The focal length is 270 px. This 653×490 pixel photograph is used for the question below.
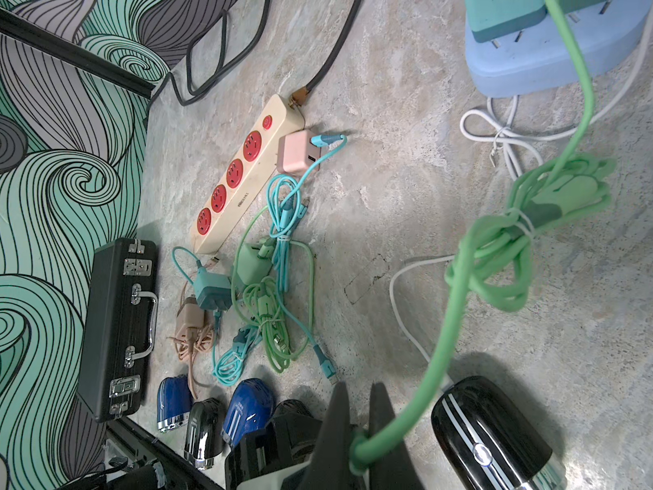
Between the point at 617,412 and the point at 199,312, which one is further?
the point at 199,312

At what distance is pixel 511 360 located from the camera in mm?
177

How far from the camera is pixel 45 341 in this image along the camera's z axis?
2.065 ft

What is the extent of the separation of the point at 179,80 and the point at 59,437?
74.0 centimetres

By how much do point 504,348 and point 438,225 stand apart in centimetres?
9.7

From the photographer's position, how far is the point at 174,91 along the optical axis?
64.8 centimetres

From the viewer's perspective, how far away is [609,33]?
0.456 feet

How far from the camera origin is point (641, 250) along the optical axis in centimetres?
14.1

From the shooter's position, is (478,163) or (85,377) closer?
(478,163)

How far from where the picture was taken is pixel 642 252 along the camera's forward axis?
0.14 meters

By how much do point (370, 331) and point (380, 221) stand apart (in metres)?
0.10

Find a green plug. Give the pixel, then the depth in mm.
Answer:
(505, 17), 157 mm

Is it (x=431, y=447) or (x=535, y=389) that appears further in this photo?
(x=431, y=447)

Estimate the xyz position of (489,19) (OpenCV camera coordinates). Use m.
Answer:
(0.103, -0.132, 0.161)

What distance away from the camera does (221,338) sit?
0.41 metres

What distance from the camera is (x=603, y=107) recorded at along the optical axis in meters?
0.16

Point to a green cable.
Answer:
[453,313]

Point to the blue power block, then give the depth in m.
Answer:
(550, 58), 0.156 m

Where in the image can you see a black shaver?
[487, 433]

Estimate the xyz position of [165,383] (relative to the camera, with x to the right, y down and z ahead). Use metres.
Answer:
(-0.240, 0.194, 0.445)

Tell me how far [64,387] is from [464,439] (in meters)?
0.81
